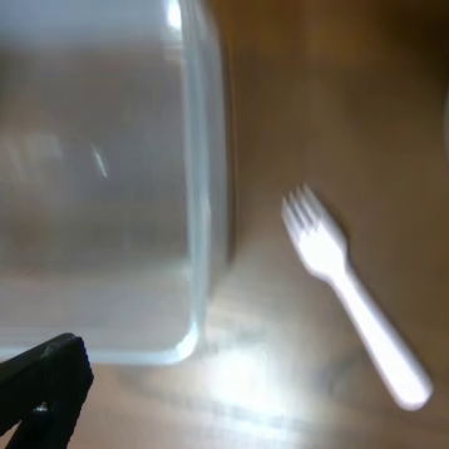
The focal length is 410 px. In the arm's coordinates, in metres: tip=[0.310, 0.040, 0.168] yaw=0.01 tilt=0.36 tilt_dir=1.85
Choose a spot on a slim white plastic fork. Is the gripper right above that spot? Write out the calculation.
Slim white plastic fork: at (315, 233)
Where the gripper would land: (304, 256)
Offset right in the picture ≈ 0.007 m
Offset up in the picture ≈ 0.015 m
Picture right, in the arm's axes = (cos(yaw), sin(yaw)) = (cos(0.01), sin(0.01)) = (1.000, 0.010)
Picture up, in the arm's axes = (-sin(yaw), cos(yaw)) = (-0.010, 1.000)
Move = offset right · picture right + offset up · picture up = 0.007 · (1.000, 0.010) + 0.015 · (-0.010, 1.000) = (0.007, 0.015) m
New position = tip + move = (0.310, 0.040) + (0.007, 0.015) = (0.317, 0.055) m
Distance to move = √(0.007² + 0.015²) = 0.017 m
Lined up (within 0.02 m)? 0.017 < 0.02, so yes
